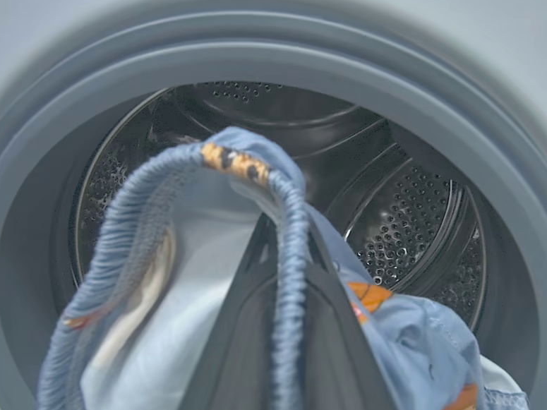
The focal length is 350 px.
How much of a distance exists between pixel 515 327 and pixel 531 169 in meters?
0.081

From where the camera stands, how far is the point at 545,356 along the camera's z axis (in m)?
0.141

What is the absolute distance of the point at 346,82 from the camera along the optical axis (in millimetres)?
122

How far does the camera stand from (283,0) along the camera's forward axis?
11.2 centimetres

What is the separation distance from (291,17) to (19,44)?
10.4 centimetres

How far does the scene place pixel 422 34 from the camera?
0.357 ft

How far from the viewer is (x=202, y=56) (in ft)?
0.409

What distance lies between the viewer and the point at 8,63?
13.1 centimetres

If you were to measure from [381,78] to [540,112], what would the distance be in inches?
2.30

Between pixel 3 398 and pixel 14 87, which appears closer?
pixel 14 87

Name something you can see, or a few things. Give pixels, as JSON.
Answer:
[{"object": "light blue garment", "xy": [143, 301]}]

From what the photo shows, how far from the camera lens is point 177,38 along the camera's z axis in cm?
12.5

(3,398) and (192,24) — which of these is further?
(3,398)

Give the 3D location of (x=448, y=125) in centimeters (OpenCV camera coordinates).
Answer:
(6.3, -2.8, 11.7)

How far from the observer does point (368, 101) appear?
0.405ft

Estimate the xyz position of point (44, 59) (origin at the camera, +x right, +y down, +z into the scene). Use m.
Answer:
(-0.088, -0.056, 0.130)

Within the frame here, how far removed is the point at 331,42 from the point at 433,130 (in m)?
0.049
